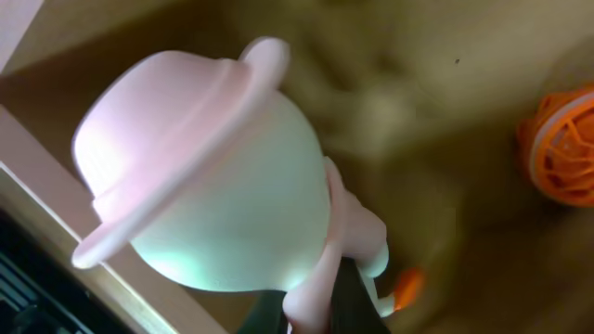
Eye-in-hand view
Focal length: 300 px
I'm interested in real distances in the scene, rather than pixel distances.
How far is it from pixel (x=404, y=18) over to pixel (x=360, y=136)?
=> My estimate is 6.2 cm.
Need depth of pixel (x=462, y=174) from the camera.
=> 16.4 cm or so.
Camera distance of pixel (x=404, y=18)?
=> I'd say 14.0 cm.
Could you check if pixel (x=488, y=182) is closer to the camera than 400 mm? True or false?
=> true
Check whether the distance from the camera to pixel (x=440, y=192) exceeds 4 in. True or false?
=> true
